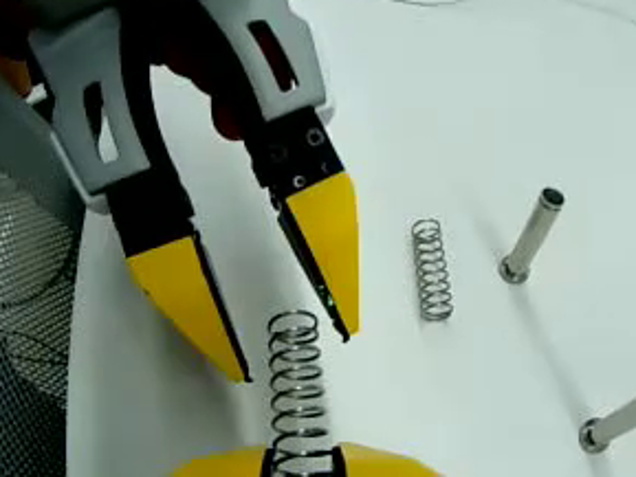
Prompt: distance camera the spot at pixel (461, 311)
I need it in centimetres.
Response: Around 21 cm

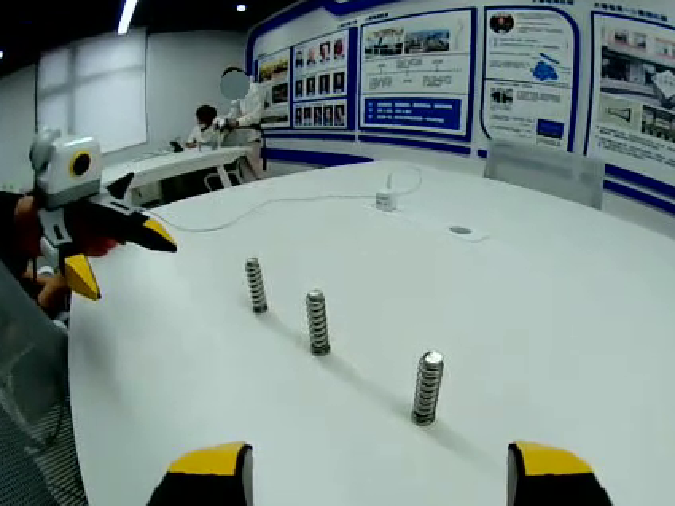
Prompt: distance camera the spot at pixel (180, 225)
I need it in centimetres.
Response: Around 65 cm

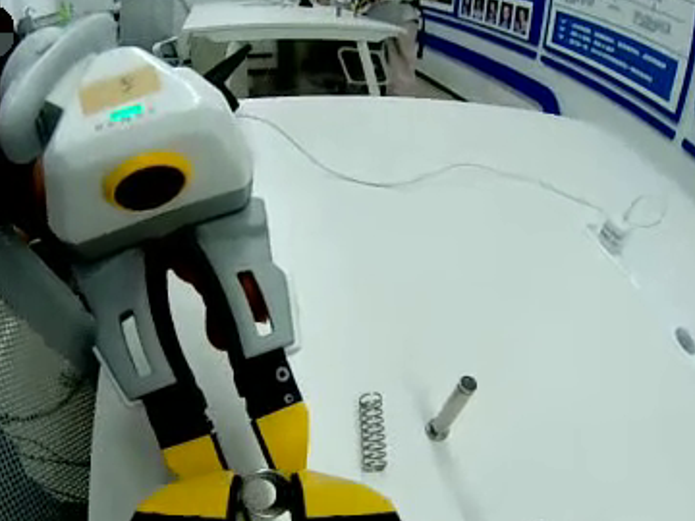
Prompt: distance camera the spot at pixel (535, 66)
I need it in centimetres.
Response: Around 251 cm

